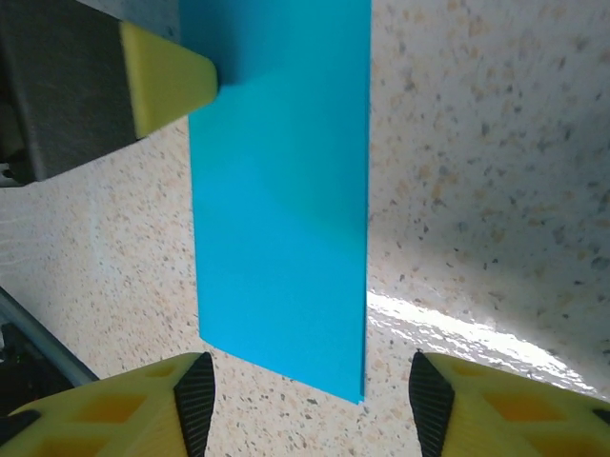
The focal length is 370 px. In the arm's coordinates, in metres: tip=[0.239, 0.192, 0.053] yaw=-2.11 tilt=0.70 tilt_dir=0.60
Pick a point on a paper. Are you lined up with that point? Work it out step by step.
Paper: at (281, 219)
Where the gripper would land if lowered straight down: (394, 311)
Offset right in the image ≈ -0.051 m
Offset up in the image ≈ 0.028 m
Image right, in the arm's axes = (cos(yaw), sin(yaw)) = (cos(-2.11), sin(-2.11)) = (-0.513, -0.858)
Image up, in the arm's axes = (-sin(yaw), cos(yaw)) = (0.858, -0.513)
Move = offset right × image right + offset up × image up = -0.051 × (-0.513, -0.858) + 0.028 × (0.858, -0.513) = (0.050, 0.029) m
New position = tip + move = (0.239, 0.192) + (0.050, 0.029) = (0.289, 0.221) m
Distance to move = √(0.050² + 0.029²) = 0.058 m
Lined up (within 0.02 m)? 0.058 ≥ 0.02, so no
